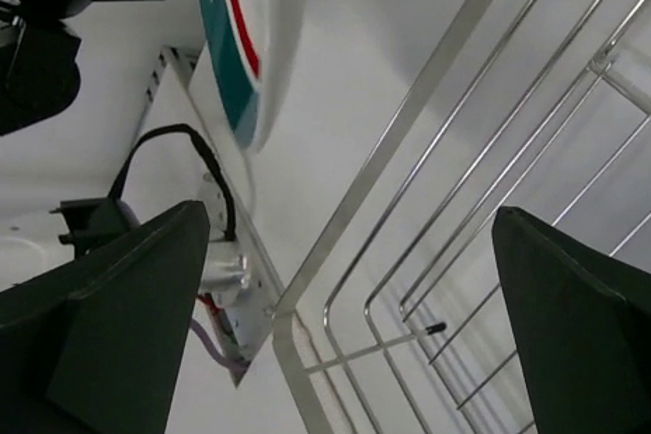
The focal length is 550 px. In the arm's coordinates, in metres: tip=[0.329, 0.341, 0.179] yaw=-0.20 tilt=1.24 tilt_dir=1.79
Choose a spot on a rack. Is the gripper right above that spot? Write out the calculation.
Rack: at (641, 138)
Going straight down, the gripper lands at: (642, 231)
Error right in the image: about 0.005 m
Error up in the image: about 0.046 m
Image right, in the arm's axes = (cos(yaw), sin(yaw)) = (cos(-0.20), sin(-0.20)) = (0.980, -0.199)
Image up, in the arm's axes = (-sin(yaw), cos(yaw)) = (0.199, 0.980)
Move = error right * image right + error up * image up = 0.005 * (0.980, -0.199) + 0.046 * (0.199, 0.980) = (0.014, 0.044) m
New position = tip + move = (0.329, 0.341) + (0.014, 0.044) = (0.343, 0.385) m
Length of the move = sqrt(0.014^2 + 0.044^2) = 0.046 m
Lined up (within 0.02 m)? 0.046 >= 0.02, so no
